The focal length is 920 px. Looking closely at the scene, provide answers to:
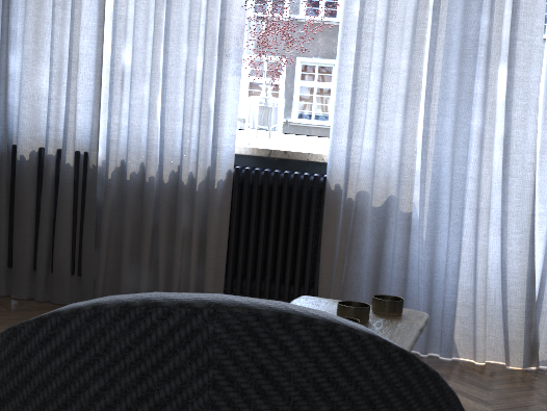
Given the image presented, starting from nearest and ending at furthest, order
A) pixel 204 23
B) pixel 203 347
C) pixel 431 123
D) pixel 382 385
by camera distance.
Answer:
1. pixel 203 347
2. pixel 382 385
3. pixel 431 123
4. pixel 204 23

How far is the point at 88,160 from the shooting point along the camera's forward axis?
14.5 ft

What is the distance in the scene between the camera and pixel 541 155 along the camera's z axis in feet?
12.8

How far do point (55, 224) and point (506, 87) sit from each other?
2.20m

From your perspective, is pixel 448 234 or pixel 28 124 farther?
pixel 28 124

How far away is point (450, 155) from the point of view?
3.99 metres

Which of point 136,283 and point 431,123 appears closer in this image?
point 431,123

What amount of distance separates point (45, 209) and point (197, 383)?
398cm

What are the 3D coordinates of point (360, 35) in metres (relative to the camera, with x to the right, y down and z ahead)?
(0.38, -0.73, 4.02)

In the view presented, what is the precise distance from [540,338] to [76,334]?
3548 mm

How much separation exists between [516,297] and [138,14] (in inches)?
82.6

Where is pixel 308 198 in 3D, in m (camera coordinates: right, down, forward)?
(0.16, -0.03, 4.23)

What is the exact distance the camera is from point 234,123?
167 inches

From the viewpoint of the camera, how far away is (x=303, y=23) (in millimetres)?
4523

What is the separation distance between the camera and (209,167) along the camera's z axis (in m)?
4.29

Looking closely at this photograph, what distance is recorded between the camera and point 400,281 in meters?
4.03

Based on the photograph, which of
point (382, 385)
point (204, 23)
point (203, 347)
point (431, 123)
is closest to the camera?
point (203, 347)

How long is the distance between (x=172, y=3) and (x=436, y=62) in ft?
3.97

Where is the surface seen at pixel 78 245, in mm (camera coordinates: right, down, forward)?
(-935, 193, 4494)

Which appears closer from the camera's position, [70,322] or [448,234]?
[70,322]

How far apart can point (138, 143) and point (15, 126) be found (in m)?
0.65

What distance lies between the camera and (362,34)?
4.02m

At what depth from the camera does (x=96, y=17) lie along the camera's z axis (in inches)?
172
